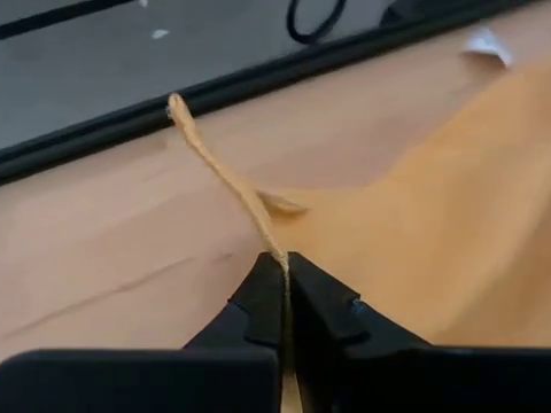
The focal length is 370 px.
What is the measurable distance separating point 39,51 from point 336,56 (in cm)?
139.6

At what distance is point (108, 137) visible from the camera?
0.315m

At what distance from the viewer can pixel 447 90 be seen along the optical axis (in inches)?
14.96

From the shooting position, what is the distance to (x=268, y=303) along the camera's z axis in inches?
2.87

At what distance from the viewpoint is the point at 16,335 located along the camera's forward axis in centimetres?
25.7

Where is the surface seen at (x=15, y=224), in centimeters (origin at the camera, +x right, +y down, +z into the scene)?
(-21.2, 1.5, 28.5)

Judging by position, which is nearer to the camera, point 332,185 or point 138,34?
point 332,185

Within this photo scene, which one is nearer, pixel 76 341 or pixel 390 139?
pixel 76 341

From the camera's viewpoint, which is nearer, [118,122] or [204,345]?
[204,345]

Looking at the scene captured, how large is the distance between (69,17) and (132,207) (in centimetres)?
145.8

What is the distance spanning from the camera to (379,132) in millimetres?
356

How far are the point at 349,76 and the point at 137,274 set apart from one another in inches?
10.72

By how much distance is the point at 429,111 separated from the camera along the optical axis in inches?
14.55

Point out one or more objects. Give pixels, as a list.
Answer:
- thin upright strip (203,152)

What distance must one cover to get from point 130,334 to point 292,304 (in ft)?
0.736

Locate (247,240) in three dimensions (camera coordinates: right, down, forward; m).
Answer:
(-0.024, 0.028, 0.305)

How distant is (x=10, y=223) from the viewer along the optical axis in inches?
11.20

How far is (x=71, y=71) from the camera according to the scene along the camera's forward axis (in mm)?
1284
